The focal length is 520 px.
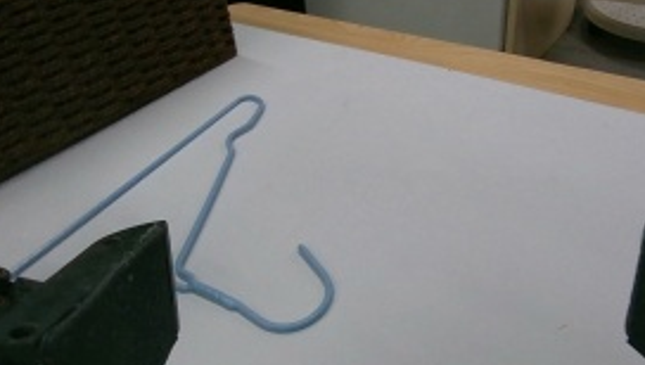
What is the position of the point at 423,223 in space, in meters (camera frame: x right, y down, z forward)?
(0.063, 0.026, 0.318)

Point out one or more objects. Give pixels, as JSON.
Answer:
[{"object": "hanger", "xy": [209, 200]}]

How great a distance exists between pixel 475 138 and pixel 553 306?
0.523 feet

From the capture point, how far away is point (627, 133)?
1.184 ft

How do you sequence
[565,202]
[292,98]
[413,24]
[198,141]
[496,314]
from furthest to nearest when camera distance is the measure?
[413,24], [292,98], [198,141], [565,202], [496,314]

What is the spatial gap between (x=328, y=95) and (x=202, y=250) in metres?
0.198

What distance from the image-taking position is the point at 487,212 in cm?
31.8

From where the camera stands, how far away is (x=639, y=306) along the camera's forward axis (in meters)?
0.087

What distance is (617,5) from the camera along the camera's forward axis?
1.706 m

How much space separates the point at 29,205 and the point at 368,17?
1468 mm

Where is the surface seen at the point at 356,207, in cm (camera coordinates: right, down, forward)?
(2.3, 1.7, 33.9)

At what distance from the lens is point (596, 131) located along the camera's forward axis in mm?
368

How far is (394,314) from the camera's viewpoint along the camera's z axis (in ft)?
0.874

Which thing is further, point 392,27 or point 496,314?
point 392,27

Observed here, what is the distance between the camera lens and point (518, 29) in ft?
4.839

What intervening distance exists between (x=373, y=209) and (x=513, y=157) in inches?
4.33

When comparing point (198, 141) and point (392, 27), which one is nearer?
point (198, 141)

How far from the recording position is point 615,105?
1.375 feet
